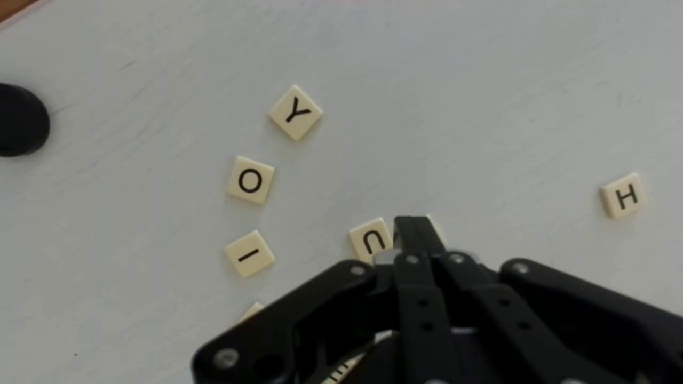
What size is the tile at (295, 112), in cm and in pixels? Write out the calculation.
Physical size ≈ 1.9 cm
Endpoints: (280, 98), (310, 127)
Apparent size = √((310 − 280)² + (127 − 98)²) = 42 px
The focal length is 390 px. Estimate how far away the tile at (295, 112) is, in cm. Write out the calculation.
Distance from the camera = focal length × physical size ÷ apparent size = 390 × 1.9 ÷ 42 = 17.6 cm
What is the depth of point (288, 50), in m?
0.178
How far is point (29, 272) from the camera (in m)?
0.189
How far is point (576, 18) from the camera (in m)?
0.185
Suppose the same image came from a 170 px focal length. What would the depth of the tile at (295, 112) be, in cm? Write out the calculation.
Distance from the camera = focal length × physical size ÷ apparent size = 170 × 1.9 ÷ 42 = 7.7 cm
